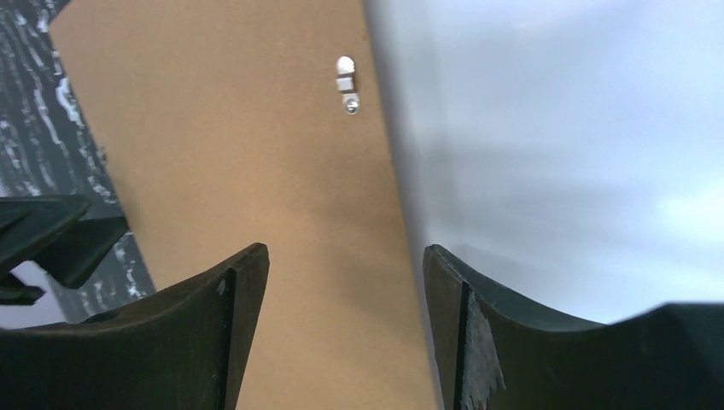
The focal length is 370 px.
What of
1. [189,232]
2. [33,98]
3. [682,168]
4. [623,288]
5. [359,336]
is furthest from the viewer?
[33,98]

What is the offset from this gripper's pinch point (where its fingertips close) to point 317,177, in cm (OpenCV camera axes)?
(-1.6, -3.4, 4.6)

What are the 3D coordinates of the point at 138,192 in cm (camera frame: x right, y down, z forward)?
(-19.1, -1.4, 31.4)

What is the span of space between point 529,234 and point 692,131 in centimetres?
6.9

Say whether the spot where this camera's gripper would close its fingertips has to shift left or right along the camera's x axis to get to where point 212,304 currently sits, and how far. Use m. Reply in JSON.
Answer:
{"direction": "left", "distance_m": 0.031}

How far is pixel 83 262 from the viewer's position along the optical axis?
332mm

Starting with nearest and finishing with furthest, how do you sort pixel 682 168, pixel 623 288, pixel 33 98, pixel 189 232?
pixel 682 168
pixel 623 288
pixel 189 232
pixel 33 98

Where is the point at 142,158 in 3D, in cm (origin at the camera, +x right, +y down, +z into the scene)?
(-17.5, -4.0, 29.1)

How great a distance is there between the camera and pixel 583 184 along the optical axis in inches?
5.99

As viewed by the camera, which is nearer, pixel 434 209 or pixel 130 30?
pixel 434 209

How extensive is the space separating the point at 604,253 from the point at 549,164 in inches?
1.79

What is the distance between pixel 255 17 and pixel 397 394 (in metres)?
0.228

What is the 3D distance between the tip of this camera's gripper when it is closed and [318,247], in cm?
6.4

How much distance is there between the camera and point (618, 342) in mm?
43

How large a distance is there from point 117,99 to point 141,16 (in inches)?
2.96

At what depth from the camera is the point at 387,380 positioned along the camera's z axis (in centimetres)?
22.2

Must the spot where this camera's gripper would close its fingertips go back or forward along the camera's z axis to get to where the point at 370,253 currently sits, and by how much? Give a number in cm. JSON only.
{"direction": "forward", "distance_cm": 4.3}

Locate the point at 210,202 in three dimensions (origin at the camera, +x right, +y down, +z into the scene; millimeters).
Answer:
(-106, -4, 258)

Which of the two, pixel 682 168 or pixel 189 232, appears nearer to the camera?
pixel 682 168

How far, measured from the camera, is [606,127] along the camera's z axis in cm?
14.1

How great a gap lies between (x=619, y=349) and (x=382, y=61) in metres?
0.156

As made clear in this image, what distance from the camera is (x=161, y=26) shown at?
0.227 m

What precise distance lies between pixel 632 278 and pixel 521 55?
0.344ft

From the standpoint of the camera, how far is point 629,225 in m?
0.149

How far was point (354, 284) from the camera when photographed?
0.206 meters

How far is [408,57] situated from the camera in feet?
0.554

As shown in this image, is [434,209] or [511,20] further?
[434,209]
